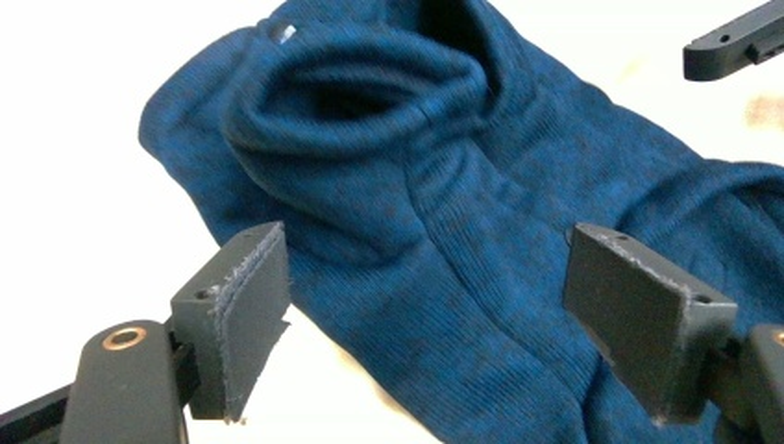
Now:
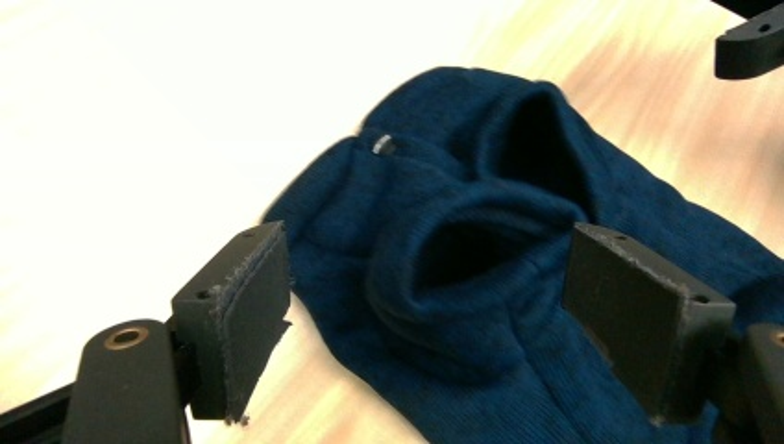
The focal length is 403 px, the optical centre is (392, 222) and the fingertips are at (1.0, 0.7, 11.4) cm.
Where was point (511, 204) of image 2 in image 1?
[400, 57]
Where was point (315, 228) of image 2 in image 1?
[200, 113]
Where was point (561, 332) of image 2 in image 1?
[464, 204]
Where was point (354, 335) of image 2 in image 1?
[240, 220]
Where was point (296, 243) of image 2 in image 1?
[179, 128]
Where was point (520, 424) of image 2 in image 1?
[422, 305]
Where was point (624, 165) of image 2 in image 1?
[546, 64]
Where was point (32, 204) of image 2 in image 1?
out of view
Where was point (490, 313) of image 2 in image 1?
[385, 181]
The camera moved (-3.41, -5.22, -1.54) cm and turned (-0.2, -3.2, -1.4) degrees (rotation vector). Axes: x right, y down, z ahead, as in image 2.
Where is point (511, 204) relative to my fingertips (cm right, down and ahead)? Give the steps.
In image 1: (400, 57)
Lens distortion: small
Corrected for the turn = (400, 57) rotated by (0.2, 3.2, 1.4) degrees = (427, 55)
Parallax in y = 55 - 204 = -149 px
Pixels from centre = 55 - 222 = -167 px
Depth = (focal length × move down - pixels from centre × move ahead) / parallax = (403 × (-5.22) - (-167) × (-1.54)) / (-149) = (-2103.66 - 257.18) / (-149) = -2360.84 / (-149) = 15.8 cm
Right of the camera = (x - centre x) × depth / focal length = (511 - 392) × 15.8 / 403 = 4.7 cm
Down from the camera = (y - centre y) × depth / focal length = (204 - 222) × 15.8 / 403 = -0.7 cm
From the fingertips = (right, down, depth) - fingertips = (4.7, -0.7, 15.8) - (1.0, 0.7, 11.4) = (3.7, -1.4, 4.4) cm
Between the fingers? no
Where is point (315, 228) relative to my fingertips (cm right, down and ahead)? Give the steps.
In image 1: (200, 113)
Lens distortion: small
Corrected for the turn = (200, 113) rotated by (0.2, 3.2, 1.4) degrees = (229, 110)
Parallax in y = 110 - 228 = -118 px
Pixels from centre = 110 - 222 = -112 px
Depth = (focal length × move down - pixels from centre × move ahead) / parallax = (403 × (-5.22) - (-112) × (-1.54)) / (-118) = (-2103.66 - 172.48) / (-118) = -2276.14 / (-118) = 19.3 cm
Right of the camera = (x - centre x) × depth / focal length = (315 - 392) × 19.3 / 403 = -3.7 cm
Down from the camera = (y - centre y) × depth / focal length = (228 - 222) × 19.3 / 403 = 0.3 cm
From the fingertips = (right, down, depth) - fingertips = (-3.7, 0.3, 19.3) - (1.0, 0.7, 11.4) = (-4.7, -0.4, 7.9) cm
Between the fingers? no
